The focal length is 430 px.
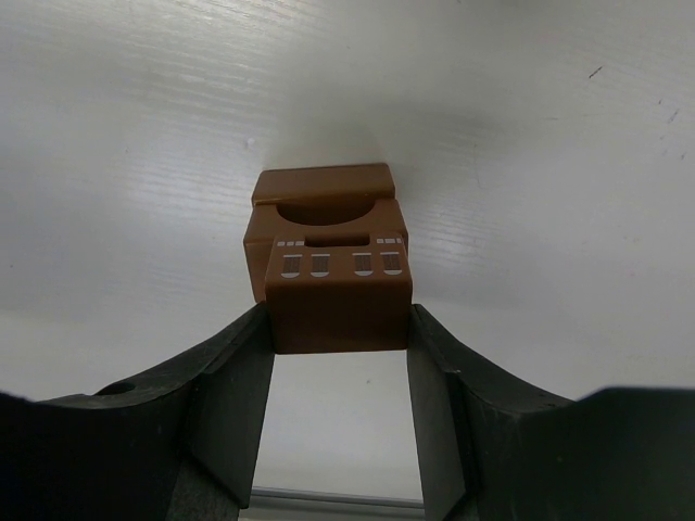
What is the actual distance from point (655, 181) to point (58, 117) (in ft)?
0.919

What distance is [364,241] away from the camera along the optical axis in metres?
0.156

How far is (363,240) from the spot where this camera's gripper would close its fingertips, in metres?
0.027

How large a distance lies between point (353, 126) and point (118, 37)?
0.326 feet

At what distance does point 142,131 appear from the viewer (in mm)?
186

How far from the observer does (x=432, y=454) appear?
0.299 ft

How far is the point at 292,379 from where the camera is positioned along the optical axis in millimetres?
274

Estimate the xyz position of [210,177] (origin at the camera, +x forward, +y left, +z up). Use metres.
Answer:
(0.198, 0.069, 0.037)

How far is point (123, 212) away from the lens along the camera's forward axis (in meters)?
0.206

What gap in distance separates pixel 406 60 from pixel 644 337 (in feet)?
0.755

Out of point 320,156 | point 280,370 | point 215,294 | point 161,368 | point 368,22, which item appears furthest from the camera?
point 280,370

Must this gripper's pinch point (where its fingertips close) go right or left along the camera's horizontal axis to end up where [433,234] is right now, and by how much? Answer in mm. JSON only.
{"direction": "right", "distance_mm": 46}

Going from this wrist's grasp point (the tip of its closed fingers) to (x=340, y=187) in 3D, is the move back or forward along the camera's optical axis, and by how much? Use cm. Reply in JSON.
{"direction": "forward", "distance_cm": 2.9}

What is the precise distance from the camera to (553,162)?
20.3 cm

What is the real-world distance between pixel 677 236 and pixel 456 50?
0.162 metres

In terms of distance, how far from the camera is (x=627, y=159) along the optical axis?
0.204m

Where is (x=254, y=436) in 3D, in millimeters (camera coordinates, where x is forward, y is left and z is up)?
(117, 28, -50)

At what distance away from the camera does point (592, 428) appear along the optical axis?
35 mm

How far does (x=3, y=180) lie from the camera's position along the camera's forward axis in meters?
0.194

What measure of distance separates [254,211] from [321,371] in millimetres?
137

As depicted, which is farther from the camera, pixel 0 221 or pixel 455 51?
pixel 0 221

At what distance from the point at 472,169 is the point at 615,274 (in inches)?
4.41

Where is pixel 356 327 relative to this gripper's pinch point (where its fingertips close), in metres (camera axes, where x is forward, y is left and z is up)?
(-0.012, -0.006, -0.003)

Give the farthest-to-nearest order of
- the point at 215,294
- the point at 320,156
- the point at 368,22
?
1. the point at 215,294
2. the point at 320,156
3. the point at 368,22

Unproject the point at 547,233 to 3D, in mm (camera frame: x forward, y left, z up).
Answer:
(224, -101, 12)

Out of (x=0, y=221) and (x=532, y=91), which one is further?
(x=0, y=221)

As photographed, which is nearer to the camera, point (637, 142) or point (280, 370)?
point (637, 142)
